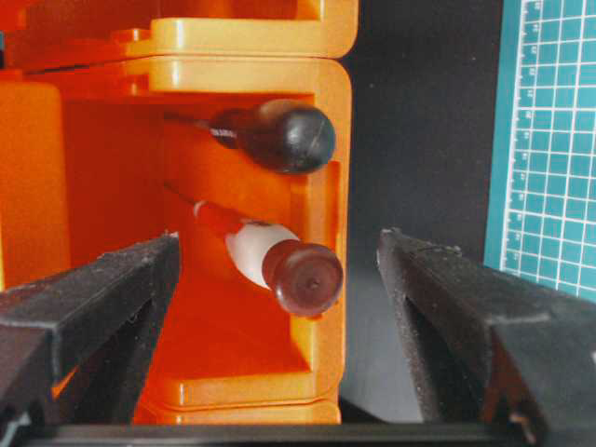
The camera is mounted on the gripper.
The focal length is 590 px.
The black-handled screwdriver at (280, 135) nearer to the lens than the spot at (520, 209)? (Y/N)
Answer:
Y
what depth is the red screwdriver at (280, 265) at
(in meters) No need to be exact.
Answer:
0.15 meters
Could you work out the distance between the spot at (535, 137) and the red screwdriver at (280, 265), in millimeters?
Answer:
186 millimeters
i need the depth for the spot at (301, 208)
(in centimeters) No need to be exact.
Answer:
18 centimeters
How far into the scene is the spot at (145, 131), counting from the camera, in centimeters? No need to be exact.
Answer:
30 centimeters
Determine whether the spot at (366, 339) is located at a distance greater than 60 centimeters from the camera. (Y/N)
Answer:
N
